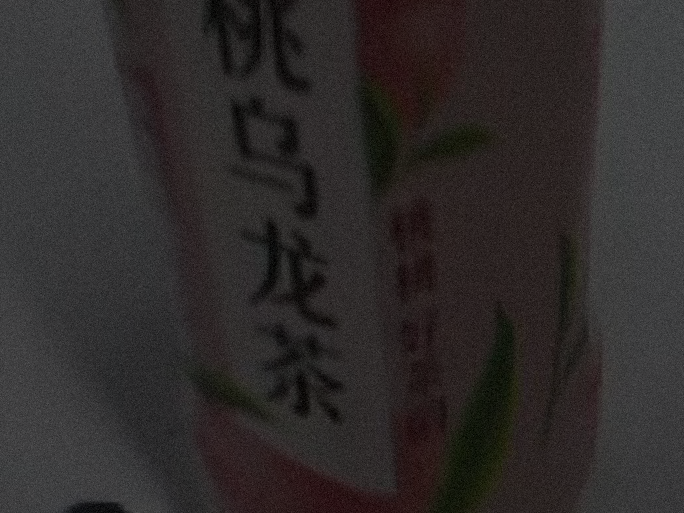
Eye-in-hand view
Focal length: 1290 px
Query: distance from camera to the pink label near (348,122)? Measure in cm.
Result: 13.1 cm
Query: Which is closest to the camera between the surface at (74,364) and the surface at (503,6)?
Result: The surface at (503,6)
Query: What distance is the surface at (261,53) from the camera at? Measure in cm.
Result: 12.9 cm
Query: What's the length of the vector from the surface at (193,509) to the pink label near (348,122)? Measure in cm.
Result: 10.7 cm
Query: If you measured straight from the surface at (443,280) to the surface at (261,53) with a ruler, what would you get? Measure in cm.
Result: 3.5 cm
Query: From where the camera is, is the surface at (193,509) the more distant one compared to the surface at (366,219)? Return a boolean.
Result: True
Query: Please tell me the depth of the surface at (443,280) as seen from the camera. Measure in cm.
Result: 14.8 cm
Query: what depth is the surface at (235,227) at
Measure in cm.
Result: 15.0 cm
